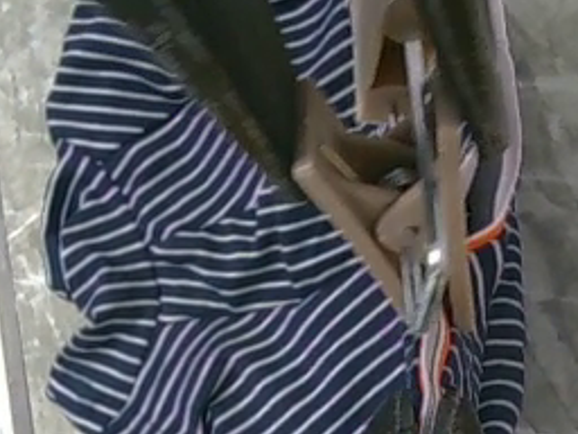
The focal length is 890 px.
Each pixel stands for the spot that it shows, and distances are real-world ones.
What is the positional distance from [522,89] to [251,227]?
0.102 meters

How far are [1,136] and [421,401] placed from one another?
0.295m

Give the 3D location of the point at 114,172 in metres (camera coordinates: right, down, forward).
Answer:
(-0.060, -0.015, 0.336)

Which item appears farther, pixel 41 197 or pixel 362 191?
pixel 41 197

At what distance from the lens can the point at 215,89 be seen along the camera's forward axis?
12.4 cm

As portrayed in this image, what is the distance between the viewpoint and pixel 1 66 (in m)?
0.402

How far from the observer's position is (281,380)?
29.1 centimetres

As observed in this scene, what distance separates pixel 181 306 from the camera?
31.7 centimetres

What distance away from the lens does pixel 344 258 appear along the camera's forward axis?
291 mm

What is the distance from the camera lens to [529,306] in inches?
10.06

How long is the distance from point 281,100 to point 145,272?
0.199 metres

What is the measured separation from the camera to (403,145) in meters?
0.149

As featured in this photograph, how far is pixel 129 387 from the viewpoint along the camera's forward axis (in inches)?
12.51

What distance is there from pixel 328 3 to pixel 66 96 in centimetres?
10.7

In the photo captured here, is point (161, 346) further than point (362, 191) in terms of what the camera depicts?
Yes

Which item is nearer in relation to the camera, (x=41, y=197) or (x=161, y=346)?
(x=161, y=346)

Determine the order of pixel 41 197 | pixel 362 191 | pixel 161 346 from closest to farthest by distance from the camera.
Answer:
pixel 362 191, pixel 161 346, pixel 41 197

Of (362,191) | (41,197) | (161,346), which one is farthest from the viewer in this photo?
(41,197)

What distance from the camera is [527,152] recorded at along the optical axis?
26.4 cm

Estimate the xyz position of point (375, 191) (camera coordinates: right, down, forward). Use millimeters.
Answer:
(14, -4, 145)

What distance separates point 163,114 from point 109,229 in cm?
4.5

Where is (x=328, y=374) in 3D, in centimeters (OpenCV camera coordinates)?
(1.3, 5.0, 28.2)

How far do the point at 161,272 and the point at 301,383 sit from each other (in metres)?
0.068
